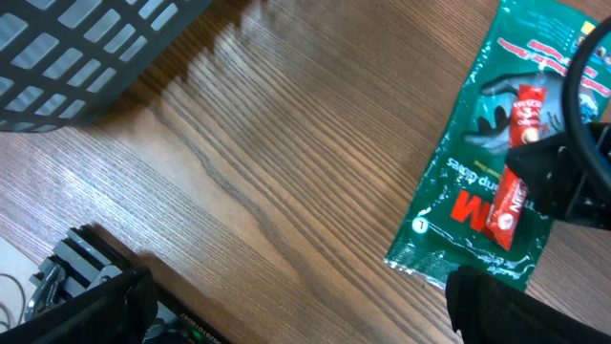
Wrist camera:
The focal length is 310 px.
[request] Moving the packet at (539, 29) away from the photo's centre by pushing: which side is the pusher on, left or right?
Options: right | left
[reply] left
[request] I want to add a text label beside the red coffee stick at (512, 191) on its side facing the gripper. Should it go to the right or left of the red coffee stick at (512, 191)?
Options: right | left
[reply] left
[request] If you convert top-origin pixel y to y-up coordinates using y' = height - y, which has the larger y', the packet at (539, 29) or the red coffee stick at (512, 191)?
Options: the red coffee stick | the packet
[reply] the packet
[request] Would a rightward sideways sweep of the gripper, in the camera's view, be the direction that could clip the red coffee stick at (512, 191)?
Options: no | yes
[reply] yes
[request] Turned upside down, would this picture show the packet at (539, 29) on the gripper's right?
Options: no | yes
[reply] no
